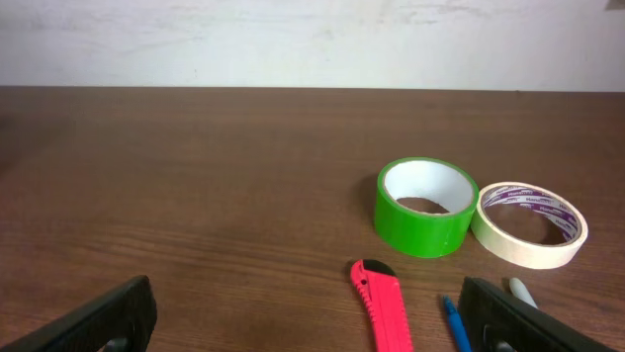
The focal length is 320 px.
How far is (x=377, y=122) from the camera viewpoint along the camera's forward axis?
496mm

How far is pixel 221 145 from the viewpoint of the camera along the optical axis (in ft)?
1.521

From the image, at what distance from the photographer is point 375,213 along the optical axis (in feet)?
1.033

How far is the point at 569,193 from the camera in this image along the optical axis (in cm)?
35.0

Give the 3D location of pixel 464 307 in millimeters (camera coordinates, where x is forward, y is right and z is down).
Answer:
(94, 45, 38)

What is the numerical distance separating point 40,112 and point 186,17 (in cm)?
33.1

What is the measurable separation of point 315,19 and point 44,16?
0.531 m

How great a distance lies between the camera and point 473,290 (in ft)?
0.292

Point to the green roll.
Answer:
[426, 209]

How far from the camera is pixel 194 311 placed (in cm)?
26.1

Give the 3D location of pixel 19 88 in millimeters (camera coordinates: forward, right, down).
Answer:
(703, -654, -195)

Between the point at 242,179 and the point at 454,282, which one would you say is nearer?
the point at 454,282

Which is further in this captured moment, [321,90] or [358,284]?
[321,90]

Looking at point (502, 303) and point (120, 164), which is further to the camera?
point (120, 164)

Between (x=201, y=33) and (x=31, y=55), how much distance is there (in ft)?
1.313

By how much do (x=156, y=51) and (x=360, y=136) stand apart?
1.468 ft

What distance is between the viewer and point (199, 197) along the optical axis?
0.375 m

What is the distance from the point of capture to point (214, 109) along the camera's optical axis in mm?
562
